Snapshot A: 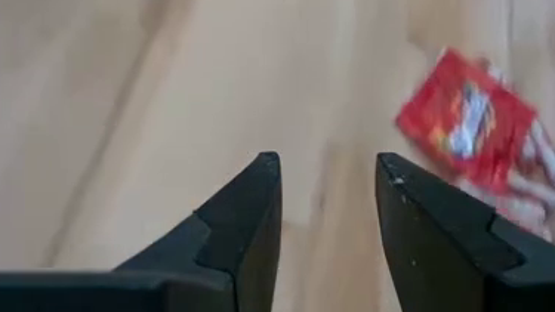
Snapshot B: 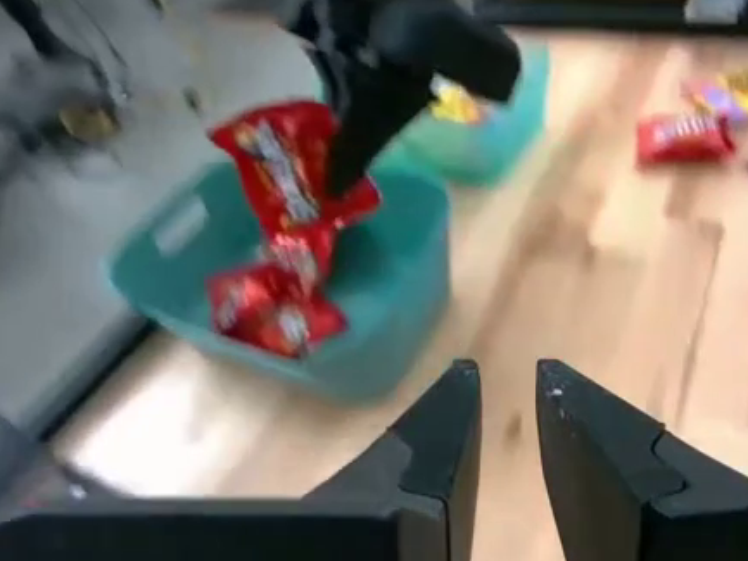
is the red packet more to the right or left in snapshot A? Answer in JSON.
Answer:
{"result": "right"}
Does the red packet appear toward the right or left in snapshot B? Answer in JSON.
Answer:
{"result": "right"}
